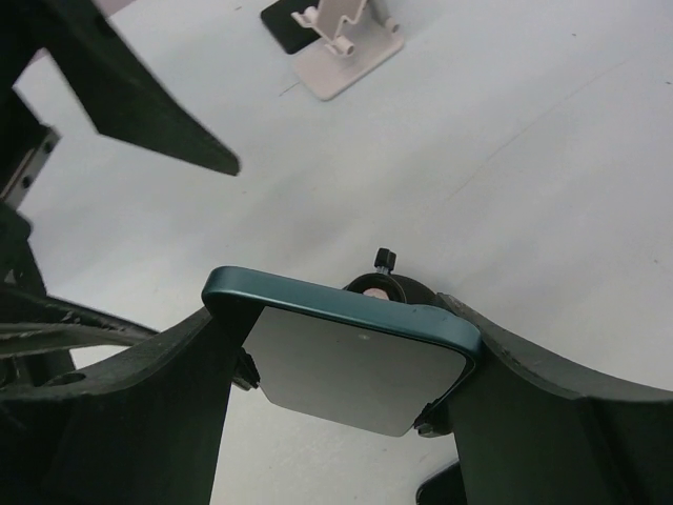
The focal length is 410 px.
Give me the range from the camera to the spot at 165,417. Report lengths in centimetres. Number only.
8.5
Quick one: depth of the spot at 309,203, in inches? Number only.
15.3
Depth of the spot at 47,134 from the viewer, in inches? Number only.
7.6
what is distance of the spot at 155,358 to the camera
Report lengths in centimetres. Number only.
8.8
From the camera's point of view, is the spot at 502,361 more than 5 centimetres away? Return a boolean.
true
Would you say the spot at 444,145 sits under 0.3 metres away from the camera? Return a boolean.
false
